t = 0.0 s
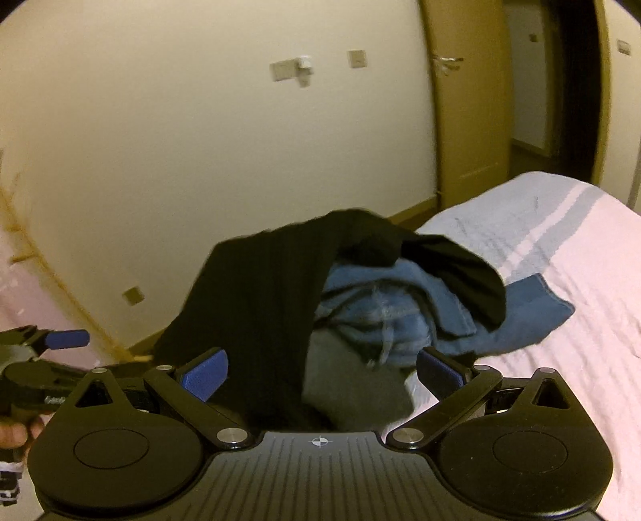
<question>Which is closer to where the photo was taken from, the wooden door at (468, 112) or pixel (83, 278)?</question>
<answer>Pixel (83, 278) is closer to the camera.</answer>
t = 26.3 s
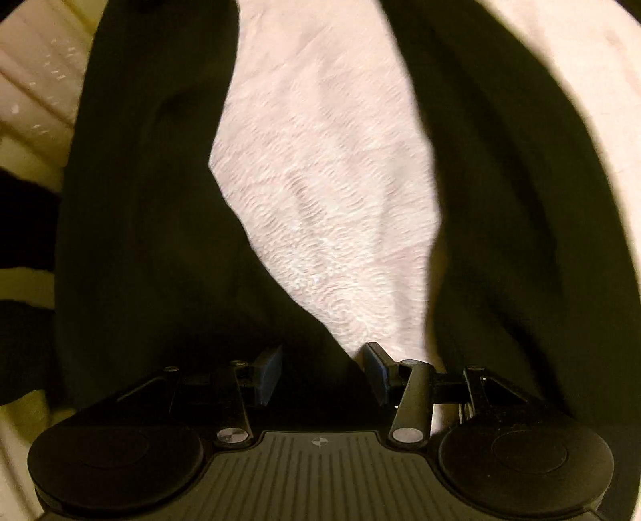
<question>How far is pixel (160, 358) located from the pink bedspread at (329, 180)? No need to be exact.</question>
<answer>approx 5 inches</answer>
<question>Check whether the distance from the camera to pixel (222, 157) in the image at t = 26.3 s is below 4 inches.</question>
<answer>No.</answer>
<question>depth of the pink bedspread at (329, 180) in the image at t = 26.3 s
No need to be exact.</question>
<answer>The pink bedspread at (329, 180) in the image at t = 26.3 s sits about 6 inches away.</answer>
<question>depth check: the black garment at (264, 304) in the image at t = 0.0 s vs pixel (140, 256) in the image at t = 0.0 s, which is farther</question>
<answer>Pixel (140, 256) in the image at t = 0.0 s is the more distant one.</answer>
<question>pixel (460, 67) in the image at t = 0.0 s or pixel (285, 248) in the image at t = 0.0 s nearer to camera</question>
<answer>It looks like pixel (285, 248) in the image at t = 0.0 s is nearer.</answer>
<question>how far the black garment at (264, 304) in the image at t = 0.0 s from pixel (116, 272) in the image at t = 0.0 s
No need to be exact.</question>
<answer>The distance is about 46 inches.</answer>
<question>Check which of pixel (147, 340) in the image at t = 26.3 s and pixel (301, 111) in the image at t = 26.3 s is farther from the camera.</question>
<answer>Probably pixel (301, 111) in the image at t = 26.3 s.</answer>
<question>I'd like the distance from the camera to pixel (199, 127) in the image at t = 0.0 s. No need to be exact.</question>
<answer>38 inches.</answer>
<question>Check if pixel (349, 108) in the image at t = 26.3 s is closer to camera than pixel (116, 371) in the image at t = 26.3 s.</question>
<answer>No.</answer>
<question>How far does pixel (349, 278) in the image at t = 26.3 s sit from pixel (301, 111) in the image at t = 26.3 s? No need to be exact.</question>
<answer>It's about 4 inches.</answer>
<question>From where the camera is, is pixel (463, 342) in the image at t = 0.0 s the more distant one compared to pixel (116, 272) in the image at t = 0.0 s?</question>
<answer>No.</answer>
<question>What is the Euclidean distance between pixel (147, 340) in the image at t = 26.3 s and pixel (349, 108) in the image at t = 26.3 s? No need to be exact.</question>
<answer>Around 7 inches, point to point.</answer>
